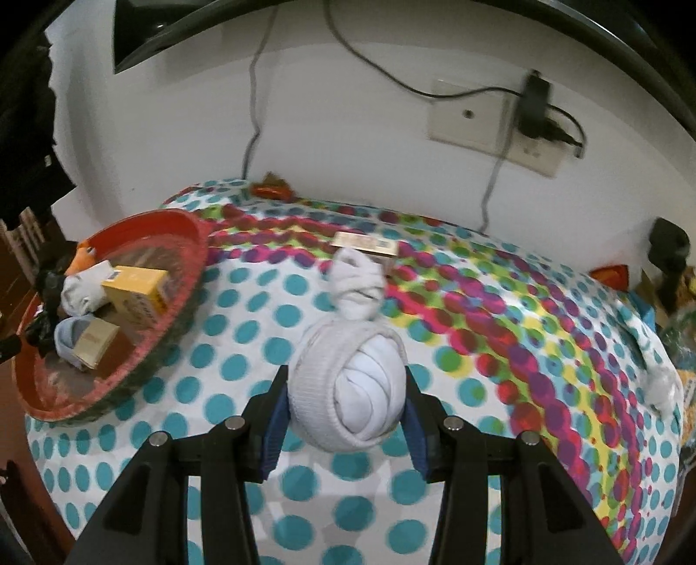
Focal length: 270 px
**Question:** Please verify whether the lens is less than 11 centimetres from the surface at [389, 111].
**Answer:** nope

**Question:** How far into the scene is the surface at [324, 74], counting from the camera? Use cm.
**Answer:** 25.1 centimetres

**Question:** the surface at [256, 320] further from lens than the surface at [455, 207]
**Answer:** nope

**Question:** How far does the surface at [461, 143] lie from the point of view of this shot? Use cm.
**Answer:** 25.7 centimetres

